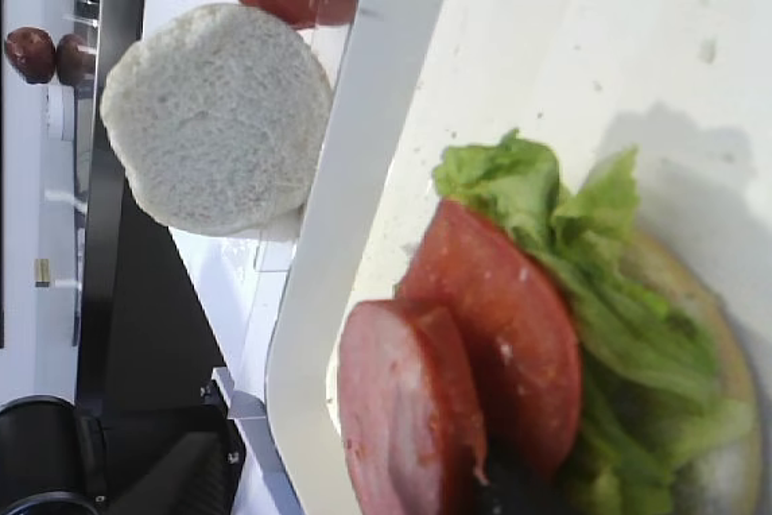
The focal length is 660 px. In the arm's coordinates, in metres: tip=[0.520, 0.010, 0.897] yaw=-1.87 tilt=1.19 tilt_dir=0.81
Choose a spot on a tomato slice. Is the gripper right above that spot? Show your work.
Tomato slice: at (509, 313)
Going straight down, the gripper lands at: (394, 480)
Error right in the image ≈ 0.014 m
Error up in the image ≈ 0.032 m
Image right, in the arm's axes = (cos(yaw), sin(yaw)) = (cos(-1.87), sin(-1.87)) = (-0.295, -0.956)
Image up, in the arm's axes = (-sin(yaw), cos(yaw)) = (0.956, -0.295)
Move = error right · image right + error up · image up = 0.014 · (-0.295, -0.956) + 0.032 · (0.956, -0.295) = (0.026, -0.023) m
Goal = tip + move = (0.520, 0.010) + (0.026, -0.023) = (0.546, -0.013) m
Distance to move = √(0.026² + (-0.023)²) = 0.035 m
Lined up (within 0.02 m)? 0.035 ≥ 0.02, so no
